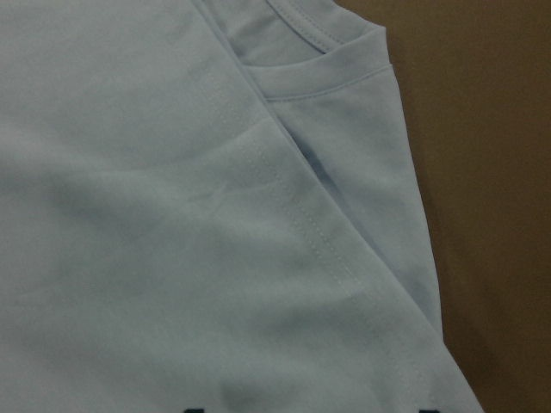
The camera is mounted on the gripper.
From the viewpoint of this photo, the spot at pixel x=420, y=202 is 7.0 inches away.
The distance from the spot at pixel x=420, y=202 to the spot at pixel x=14, y=318 is 7.6 inches.
From the viewpoint of this photo, the spot at pixel x=169, y=152 is 7.5 inches away.
Measured from the camera, the spot at pixel x=14, y=318 is 7.2 inches away.
The distance from the camera to the spot at pixel x=438, y=21 is 7.6 inches.
The camera is separated from the spot at pixel x=165, y=104 by 7.6 inches.
Seen from the camera, the spot at pixel x=456, y=138 lies at a depth of 7.2 inches.
Seen from the camera, the spot at pixel x=148, y=335 lies at a depth of 6.9 inches.
